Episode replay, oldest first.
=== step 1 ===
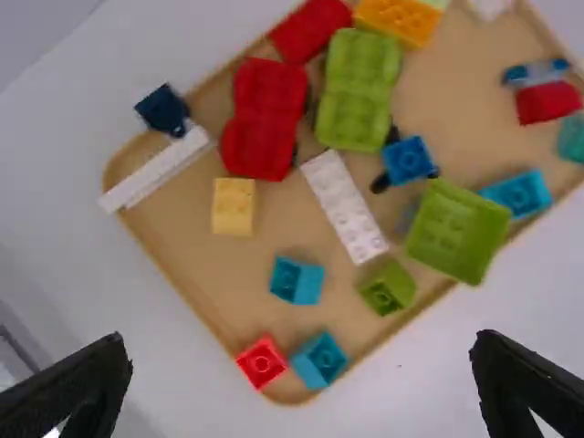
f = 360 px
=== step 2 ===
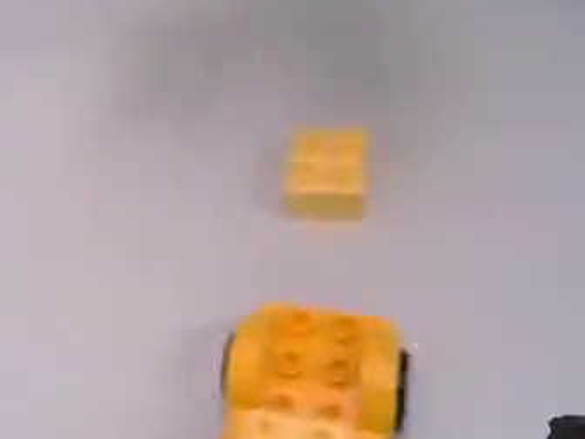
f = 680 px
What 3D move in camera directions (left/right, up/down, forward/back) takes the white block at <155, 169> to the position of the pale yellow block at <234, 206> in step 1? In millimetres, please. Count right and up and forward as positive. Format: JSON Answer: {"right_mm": 56, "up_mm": -27, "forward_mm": 22}
